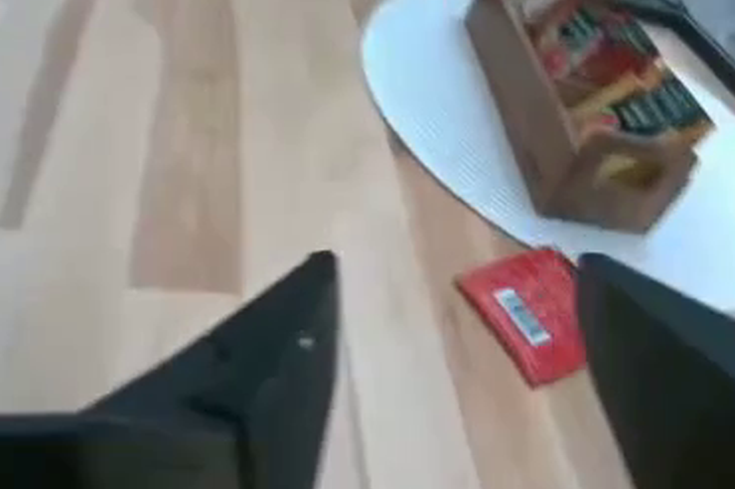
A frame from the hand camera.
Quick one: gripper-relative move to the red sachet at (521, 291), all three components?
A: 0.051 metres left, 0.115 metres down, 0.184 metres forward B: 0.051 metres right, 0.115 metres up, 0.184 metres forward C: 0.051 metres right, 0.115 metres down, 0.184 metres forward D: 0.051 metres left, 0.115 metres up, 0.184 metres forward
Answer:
C
